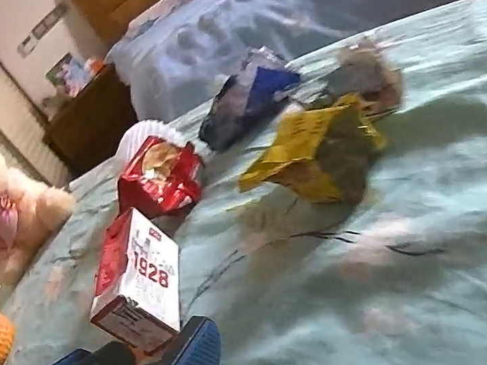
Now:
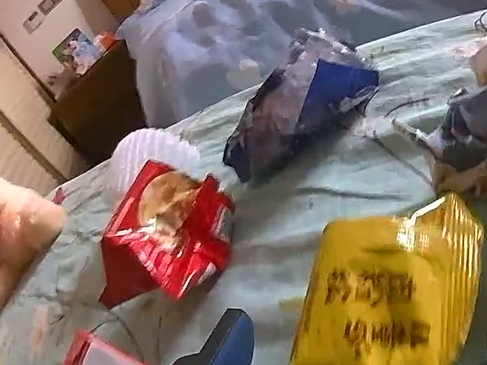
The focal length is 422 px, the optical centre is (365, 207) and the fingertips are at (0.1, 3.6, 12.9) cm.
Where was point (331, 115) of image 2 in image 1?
[268, 103]
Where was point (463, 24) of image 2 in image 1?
[364, 36]
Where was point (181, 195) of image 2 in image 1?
[170, 156]
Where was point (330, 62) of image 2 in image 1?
[265, 68]
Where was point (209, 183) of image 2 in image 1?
[188, 147]
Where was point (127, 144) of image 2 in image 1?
[131, 133]
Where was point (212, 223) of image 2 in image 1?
[190, 172]
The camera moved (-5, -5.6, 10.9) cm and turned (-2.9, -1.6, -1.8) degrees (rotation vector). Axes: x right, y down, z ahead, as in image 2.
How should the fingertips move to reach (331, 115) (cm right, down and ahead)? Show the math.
Match in image 1: (268, 103)
Lens distortion: too large to triangulate
Depth by eye ≈ 23.1 cm
Right of the camera = (x − centre x) × depth ÷ focal length = (331 − 365) × 23.1 ÷ 422 = -1.9 cm
Down from the camera = (y − centre y) × depth ÷ focal length = (115 − 207) × 23.1 ÷ 422 = -5.0 cm
From the fingertips = (right, down, depth) − fingertips = (-1.9, -5.0, 23.1) − (0.1, 3.6, 12.9) = (-2.0, -8.6, 10.2) cm
If I closed now, would that point be between the fingertips? no
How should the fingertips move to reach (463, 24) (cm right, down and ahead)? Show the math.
Match in image 1: (364, 36)
Lens distortion: too large to triangulate
Depth by eye ≈ 25.7 cm
Right of the camera ≈ 6.5 cm
Down from the camera ≈ -12.2 cm
From the fingertips = (right, down, depth) − fingertips = (6.5, -12.2, 25.7) − (0.1, 3.6, 12.9) = (6.4, -15.8, 12.8) cm
If I closed now, would that point be between the fingertips? no
